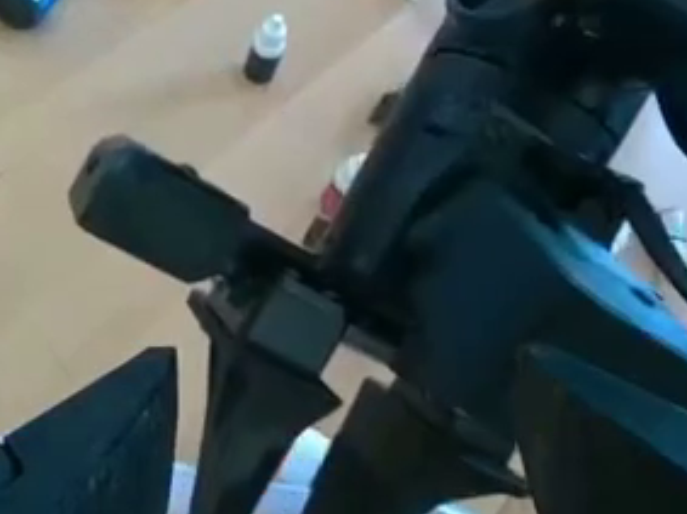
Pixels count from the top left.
Checking pixel (42, 374) against pixel (348, 204), the one with less depth is pixel (348, 204).
Seen from the camera, pixel (467, 209) lies at a depth of 186 mm.
From the lens, pixel (559, 476) is about 94 mm away.
From where the picture was taken, pixel (586, 168) is about 202 mm away.
Measured from the camera, the farther of pixel (396, 146) and pixel (183, 59) is pixel (183, 59).
Straight-line distance, pixel (586, 168) to pixel (348, 204): 59 mm.
Pixel (183, 59) and pixel (42, 374) are 211 mm apart.
